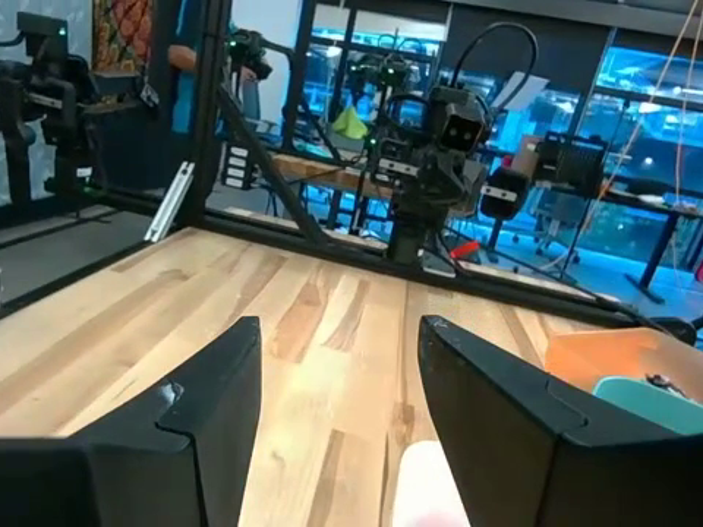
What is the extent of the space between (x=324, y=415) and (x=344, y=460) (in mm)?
51

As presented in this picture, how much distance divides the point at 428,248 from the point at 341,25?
2.999 m

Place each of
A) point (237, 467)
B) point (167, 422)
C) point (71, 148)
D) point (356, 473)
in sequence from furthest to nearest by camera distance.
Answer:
point (71, 148) > point (356, 473) > point (237, 467) > point (167, 422)

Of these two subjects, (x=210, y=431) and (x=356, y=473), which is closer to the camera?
(x=210, y=431)

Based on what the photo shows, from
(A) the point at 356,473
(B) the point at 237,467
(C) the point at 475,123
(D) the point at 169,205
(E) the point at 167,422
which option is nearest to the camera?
(E) the point at 167,422

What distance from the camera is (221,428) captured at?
0.068 metres

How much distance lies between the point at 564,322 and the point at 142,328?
589 millimetres

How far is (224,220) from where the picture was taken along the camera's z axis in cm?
81.6

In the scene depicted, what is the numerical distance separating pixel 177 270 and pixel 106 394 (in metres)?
0.271

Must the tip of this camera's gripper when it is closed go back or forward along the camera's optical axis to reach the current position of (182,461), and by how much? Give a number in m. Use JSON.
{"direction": "back", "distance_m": 0.057}

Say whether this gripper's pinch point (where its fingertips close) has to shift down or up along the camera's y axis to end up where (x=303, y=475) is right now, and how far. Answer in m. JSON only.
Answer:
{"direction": "down", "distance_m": 0.128}

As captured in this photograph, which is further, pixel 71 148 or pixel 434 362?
pixel 71 148

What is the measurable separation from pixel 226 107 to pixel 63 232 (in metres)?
2.778

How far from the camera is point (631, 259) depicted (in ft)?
12.935

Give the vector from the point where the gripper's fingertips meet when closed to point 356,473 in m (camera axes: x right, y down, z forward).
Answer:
(0.003, 0.131, 0.230)

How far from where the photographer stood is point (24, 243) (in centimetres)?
262.2

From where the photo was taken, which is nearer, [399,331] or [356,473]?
[356,473]

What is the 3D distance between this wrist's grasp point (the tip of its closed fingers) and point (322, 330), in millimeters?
433

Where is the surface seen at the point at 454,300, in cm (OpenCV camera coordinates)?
(15.0, 5.5, 72.2)

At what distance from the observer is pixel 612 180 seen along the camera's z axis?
370.2cm

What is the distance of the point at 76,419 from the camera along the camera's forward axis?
1.050 ft

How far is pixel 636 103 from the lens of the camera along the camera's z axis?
3767mm

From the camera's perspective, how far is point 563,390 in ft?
0.241

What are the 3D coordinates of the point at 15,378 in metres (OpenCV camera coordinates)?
(-0.258, 0.089, 0.342)

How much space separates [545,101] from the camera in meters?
3.833

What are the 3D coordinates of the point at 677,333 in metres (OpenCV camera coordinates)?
(0.461, 0.099, 0.719)

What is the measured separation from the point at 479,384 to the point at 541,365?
54.2cm
